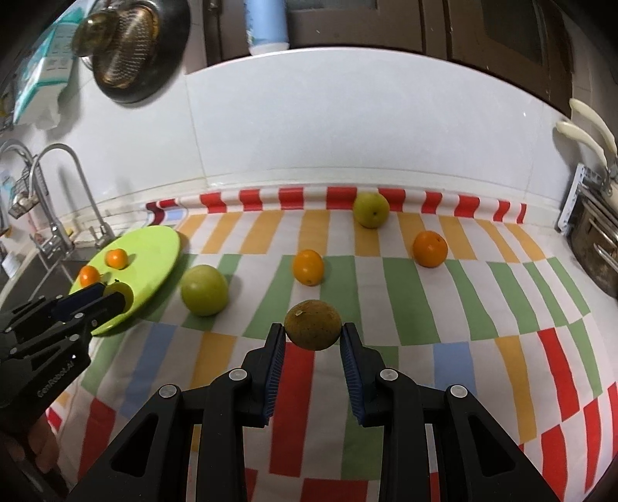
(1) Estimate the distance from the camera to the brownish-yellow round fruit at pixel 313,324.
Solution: Approximately 10.9 cm.
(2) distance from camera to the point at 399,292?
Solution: Approximately 22.9 cm.
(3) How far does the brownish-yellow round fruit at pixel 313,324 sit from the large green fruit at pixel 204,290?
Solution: Approximately 13.4 cm.
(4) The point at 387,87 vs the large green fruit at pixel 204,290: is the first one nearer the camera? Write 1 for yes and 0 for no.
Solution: 0
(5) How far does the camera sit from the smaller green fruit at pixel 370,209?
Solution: Approximately 29.2 cm.
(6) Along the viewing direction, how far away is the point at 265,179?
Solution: Approximately 35.7 cm.
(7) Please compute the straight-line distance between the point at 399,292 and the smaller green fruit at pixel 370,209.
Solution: Approximately 11.8 cm.
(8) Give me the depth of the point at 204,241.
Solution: Approximately 32.0 cm.
